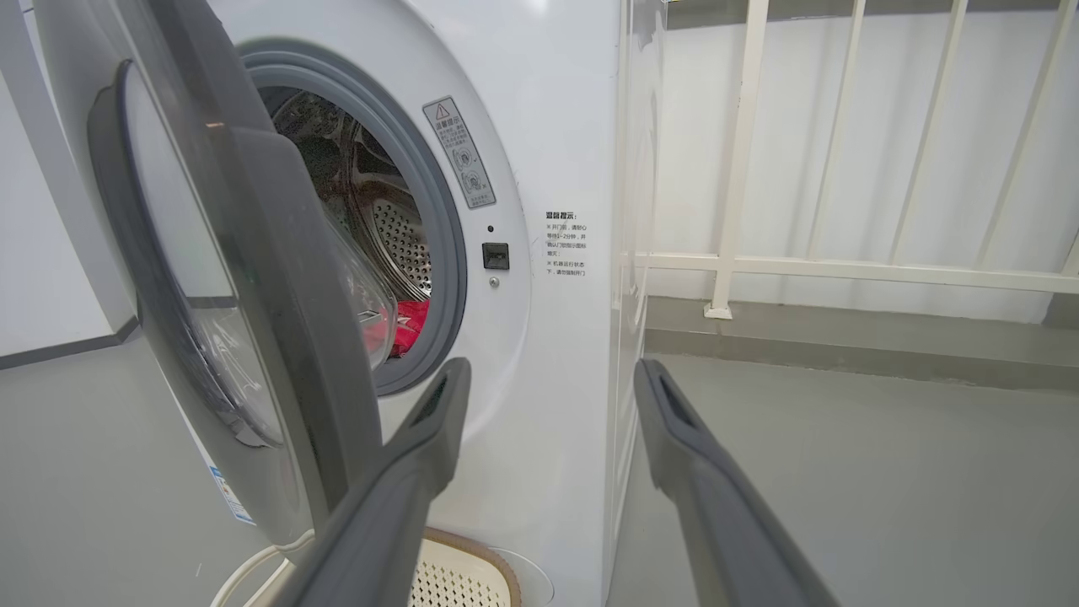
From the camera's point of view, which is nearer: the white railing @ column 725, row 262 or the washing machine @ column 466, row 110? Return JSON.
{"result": "washing machine"}
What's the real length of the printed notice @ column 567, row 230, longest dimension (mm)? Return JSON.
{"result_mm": 46}
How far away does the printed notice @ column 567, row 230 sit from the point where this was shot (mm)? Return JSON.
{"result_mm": 292}
